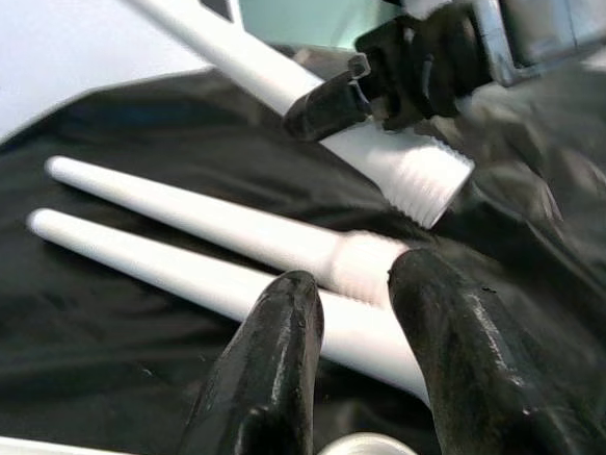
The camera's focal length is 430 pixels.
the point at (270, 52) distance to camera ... 11.5 in
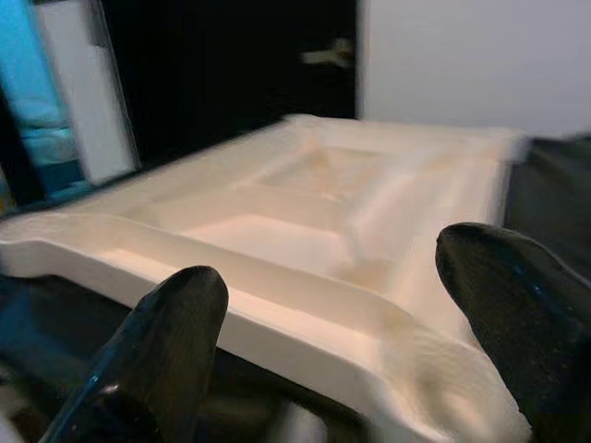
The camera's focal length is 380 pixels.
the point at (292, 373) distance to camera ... 6.1 in
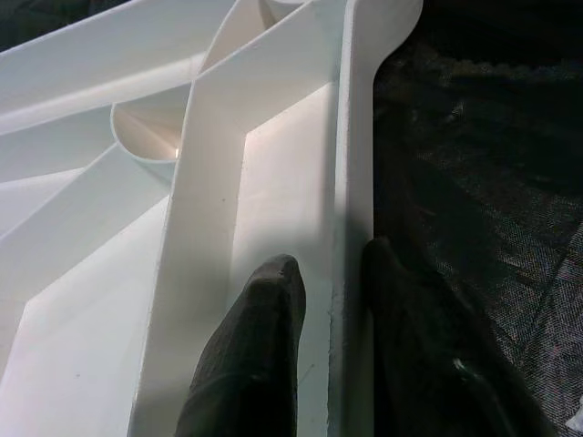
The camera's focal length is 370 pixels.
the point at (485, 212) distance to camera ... 4.4 in
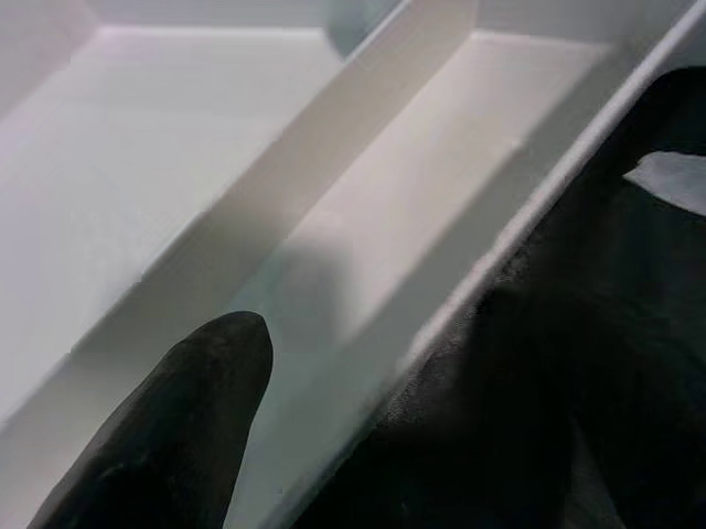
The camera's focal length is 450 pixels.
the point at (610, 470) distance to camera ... 2.9 in
